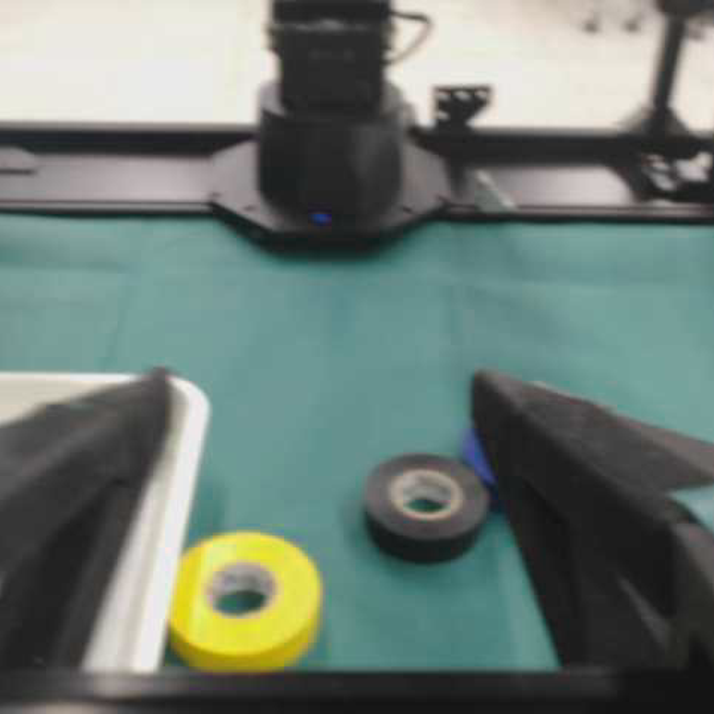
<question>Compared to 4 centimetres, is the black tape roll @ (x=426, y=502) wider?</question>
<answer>yes</answer>
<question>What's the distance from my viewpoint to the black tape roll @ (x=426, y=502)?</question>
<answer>approx. 531 millimetres</answer>
